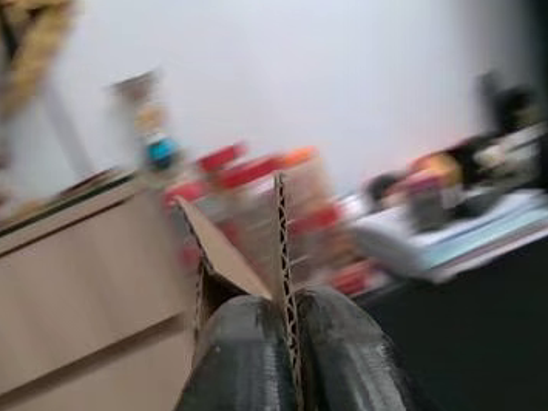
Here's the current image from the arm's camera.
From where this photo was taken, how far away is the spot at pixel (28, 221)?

About 29.5 inches

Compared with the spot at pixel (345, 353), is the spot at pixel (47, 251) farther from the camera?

Yes

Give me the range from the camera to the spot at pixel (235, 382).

About 2.6 inches

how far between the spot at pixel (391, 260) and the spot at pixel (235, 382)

About 40.5 inches

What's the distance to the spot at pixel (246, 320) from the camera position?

About 3.1 inches

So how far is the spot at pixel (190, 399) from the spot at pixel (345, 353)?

About 0.7 inches

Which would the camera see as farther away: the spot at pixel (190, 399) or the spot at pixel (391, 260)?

The spot at pixel (391, 260)

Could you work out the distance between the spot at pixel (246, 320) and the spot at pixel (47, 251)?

About 28.0 inches

